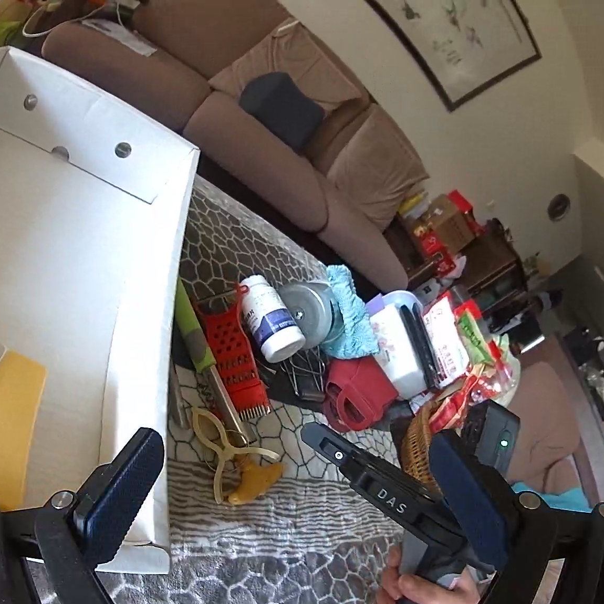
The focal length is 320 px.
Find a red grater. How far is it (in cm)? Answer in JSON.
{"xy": [229, 342], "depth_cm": 32.6}
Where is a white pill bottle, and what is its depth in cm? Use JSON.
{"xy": [267, 316], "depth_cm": 34.1}
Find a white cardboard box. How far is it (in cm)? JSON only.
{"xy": [51, 254], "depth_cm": 22.8}
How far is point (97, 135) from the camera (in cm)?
26.9
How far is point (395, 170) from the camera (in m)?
1.557
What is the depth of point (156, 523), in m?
0.116
